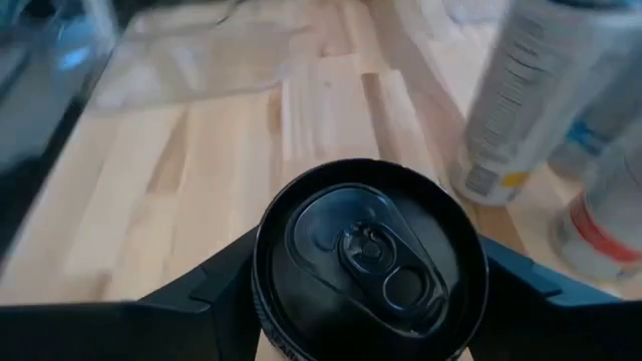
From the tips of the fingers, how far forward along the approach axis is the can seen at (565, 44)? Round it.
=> 6cm
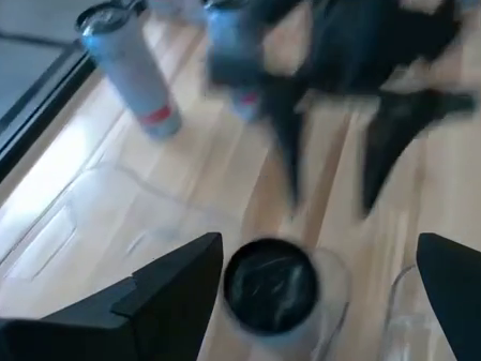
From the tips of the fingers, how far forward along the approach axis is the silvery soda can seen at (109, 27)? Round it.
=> 27cm
